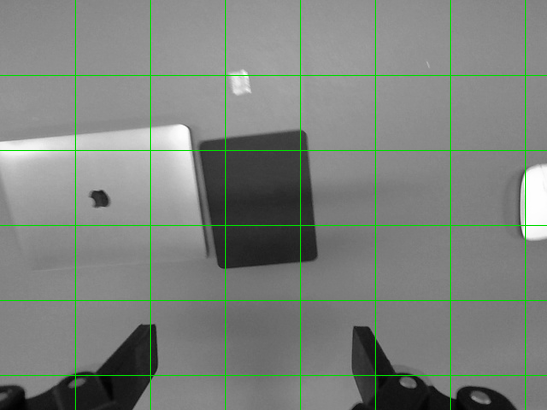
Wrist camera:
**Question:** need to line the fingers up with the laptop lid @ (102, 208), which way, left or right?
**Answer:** left

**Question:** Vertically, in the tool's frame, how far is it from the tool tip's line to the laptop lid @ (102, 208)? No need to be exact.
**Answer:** up by 31mm

